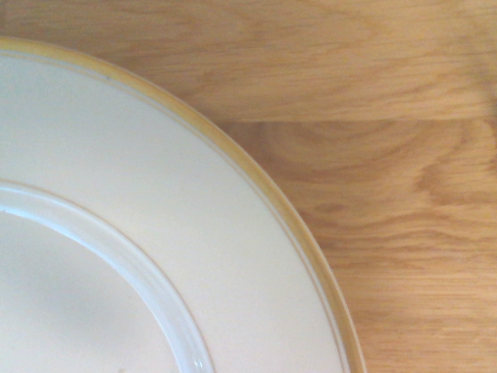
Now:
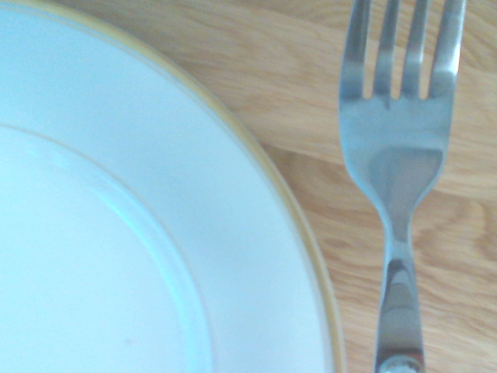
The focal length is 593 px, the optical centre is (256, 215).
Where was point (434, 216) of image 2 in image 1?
[434, 150]
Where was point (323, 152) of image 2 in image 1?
[295, 113]
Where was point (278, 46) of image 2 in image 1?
[220, 12]
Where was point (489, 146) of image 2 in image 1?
[480, 56]
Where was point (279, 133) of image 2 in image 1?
[243, 105]
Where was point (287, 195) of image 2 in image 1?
[255, 171]
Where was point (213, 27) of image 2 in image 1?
[147, 13]
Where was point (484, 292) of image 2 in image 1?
out of view
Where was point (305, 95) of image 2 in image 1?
[260, 57]
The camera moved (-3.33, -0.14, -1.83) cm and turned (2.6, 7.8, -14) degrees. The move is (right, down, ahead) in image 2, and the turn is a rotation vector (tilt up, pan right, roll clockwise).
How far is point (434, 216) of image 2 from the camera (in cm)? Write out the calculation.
Same point in image 1: (434, 150)
Lens distortion: small
With the camera's turn undone = (434, 150) rotated by (-2.6, -7.8, 14) degrees = (356, 212)
Parallax in x = 356 - 434 = -78 px
Pixels from centre = 356 - 256 = 100 px
Depth = (focal length * move right - pixels from centre * move ahead) / parallax = (593 * (-3.33) - 100 * (-1.83)) / (-78) = (-1974.69 - (-183)) / (-78) = -1791.69 / (-78) = 23.0 cm
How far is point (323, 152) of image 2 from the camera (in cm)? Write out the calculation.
Same point in image 1: (295, 113)
Lens distortion: small
With the camera's turn undone = (295, 113) rotated by (-2.6, -7.8, 14) degrees = (235, 143)
Parallax in x = 235 - 323 = -88 px
Pixels from centre = 235 - 256 = -21 px
Depth = (focal length * move right - pixels from centre * move ahead) / parallax = (593 * (-3.33) - (-21) * (-1.83)) / (-88) = (-1974.69 - 38.43) / (-88) = -2013.12 / (-88) = 22.9 cm
